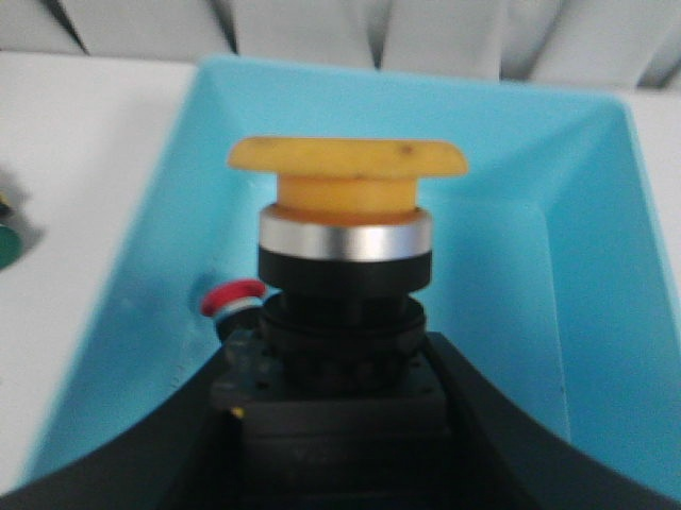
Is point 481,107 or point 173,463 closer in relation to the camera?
point 173,463

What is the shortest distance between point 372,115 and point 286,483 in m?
0.26

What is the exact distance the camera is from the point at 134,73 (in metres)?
0.43

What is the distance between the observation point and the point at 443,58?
1.345ft

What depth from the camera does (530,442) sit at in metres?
0.07

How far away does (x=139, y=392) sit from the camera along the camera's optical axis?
25.2 centimetres

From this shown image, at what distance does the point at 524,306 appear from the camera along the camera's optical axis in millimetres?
326

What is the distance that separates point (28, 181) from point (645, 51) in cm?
45.6

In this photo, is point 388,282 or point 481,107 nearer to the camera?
point 388,282

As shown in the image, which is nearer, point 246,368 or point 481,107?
point 246,368

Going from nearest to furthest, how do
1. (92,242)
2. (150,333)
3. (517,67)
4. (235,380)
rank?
(235,380)
(150,333)
(92,242)
(517,67)

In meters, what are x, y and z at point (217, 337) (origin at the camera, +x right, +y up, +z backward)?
(-0.070, -0.056, -0.309)

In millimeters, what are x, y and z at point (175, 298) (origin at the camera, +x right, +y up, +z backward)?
(-88, -30, -284)

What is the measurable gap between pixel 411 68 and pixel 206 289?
0.24 metres

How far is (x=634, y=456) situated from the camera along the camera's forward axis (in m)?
0.23

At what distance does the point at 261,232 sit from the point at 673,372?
19.4cm

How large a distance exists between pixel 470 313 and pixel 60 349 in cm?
24.6

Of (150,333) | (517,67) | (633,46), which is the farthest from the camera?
(517,67)

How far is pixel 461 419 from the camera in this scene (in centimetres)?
8.2

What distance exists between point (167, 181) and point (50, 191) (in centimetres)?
15.6

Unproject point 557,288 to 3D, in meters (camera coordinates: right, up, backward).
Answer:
(0.136, -0.028, -0.327)

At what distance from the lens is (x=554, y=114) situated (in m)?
0.29

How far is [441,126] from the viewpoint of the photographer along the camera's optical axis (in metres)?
0.31
